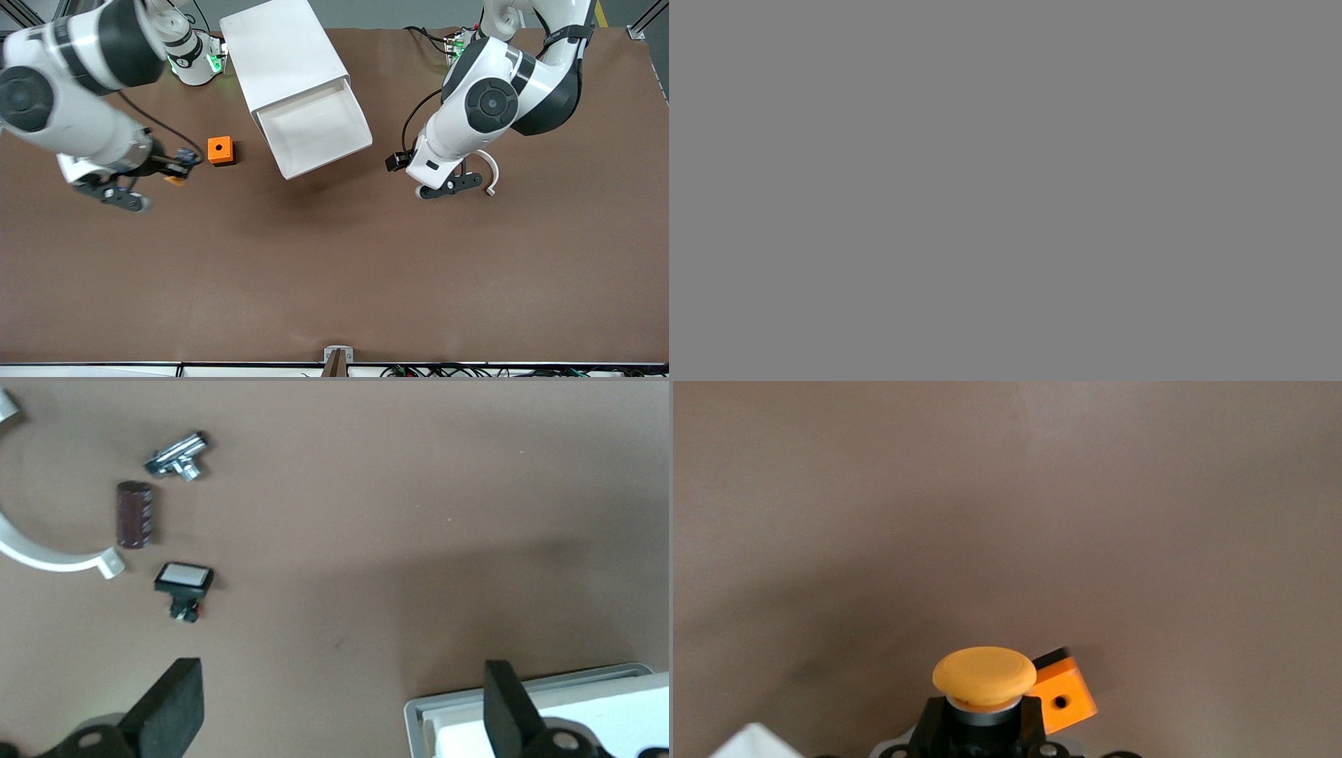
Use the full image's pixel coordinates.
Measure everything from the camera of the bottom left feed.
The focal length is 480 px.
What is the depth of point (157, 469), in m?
0.44
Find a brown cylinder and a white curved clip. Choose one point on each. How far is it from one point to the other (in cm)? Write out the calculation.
Brown cylinder: at (137, 512), depth ≈ 44.7 cm
White curved clip: at (9, 541), depth ≈ 46.4 cm
Offset in the image plane ≈ 13.8 cm
Depth offset = 46.4 - 44.7 = 1.7 cm
Distance = sqrt(offset in the image plane^2 + depth offset^2) = sqrt(13.8^2 + 1.7^2) = 13.9 cm
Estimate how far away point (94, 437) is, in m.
0.45
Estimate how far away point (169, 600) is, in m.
0.51
